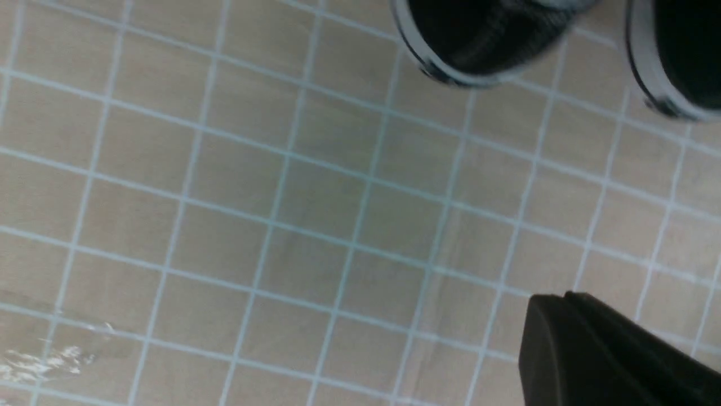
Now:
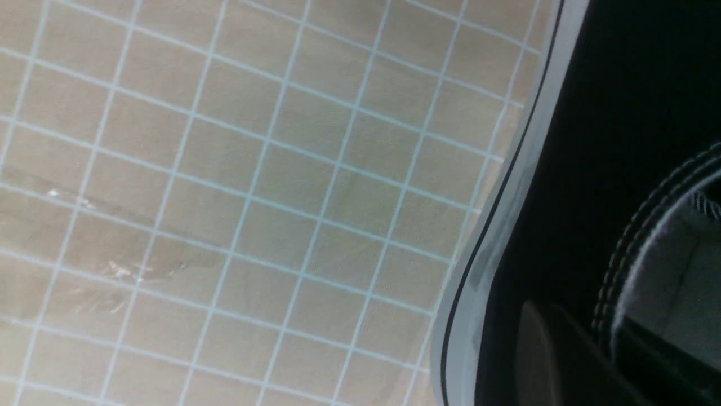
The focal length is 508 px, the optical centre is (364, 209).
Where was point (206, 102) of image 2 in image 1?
[107, 159]
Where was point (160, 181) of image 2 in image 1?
[58, 258]
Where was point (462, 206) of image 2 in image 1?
[420, 264]
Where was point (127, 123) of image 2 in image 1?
[13, 192]
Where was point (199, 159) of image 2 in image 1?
[101, 229]
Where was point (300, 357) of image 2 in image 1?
out of view
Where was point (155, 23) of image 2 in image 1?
[41, 72]
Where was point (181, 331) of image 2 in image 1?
out of view
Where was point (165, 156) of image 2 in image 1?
[62, 227]
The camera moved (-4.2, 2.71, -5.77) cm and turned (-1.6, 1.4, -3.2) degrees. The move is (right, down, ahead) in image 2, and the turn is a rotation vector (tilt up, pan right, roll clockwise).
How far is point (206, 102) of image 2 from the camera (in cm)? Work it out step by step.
Same point in image 1: (107, 159)
Lens distortion: small
Corrected for the turn = (107, 159) rotated by (1.6, -1.4, 3.2) degrees = (94, 129)
Disparity in x = 94 − 206 = -112 px
Pixels from centre = 94 − 364 = -270 px
Depth = (focal length × move right − pixels from centre × move ahead) / disparity = (508 × (-4.2) − (-270) × (-5.77)) / (-112) = (-2133.6 − 1557.9) / (-112) = -3691.5 / (-112) = 33.0 cm
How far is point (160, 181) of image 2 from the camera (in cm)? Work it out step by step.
Same point in image 1: (58, 258)
Lens distortion: small
Corrected for the turn = (58, 258) rotated by (1.6, -1.4, 3.2) degrees = (40, 227)
Disparity in x = 40 − 160 = -120 px
Pixels from centre = 40 − 364 = -324 px
Depth = (focal length × move right − pixels from centre × move ahead) / disparity = (508 × (-4.2) − (-324) × (-5.77)) / (-120) = (-2133.6 − 1869.48) / (-120) = -4003.08 / (-120) = 33.4 cm
